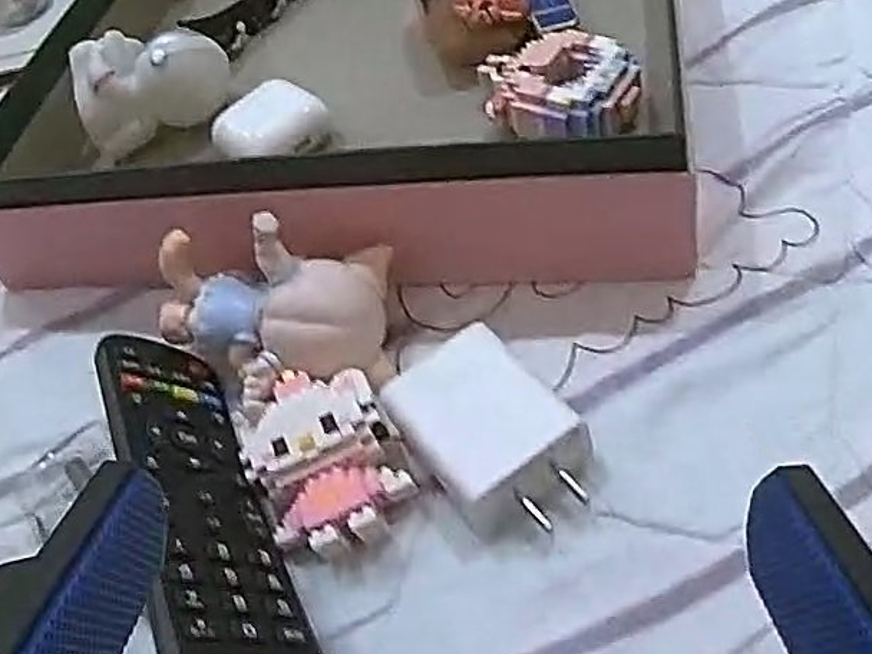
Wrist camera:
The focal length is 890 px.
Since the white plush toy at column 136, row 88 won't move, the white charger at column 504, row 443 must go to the left in the image to meet it.
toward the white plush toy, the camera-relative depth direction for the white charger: farther
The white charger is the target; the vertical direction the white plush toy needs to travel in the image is down.
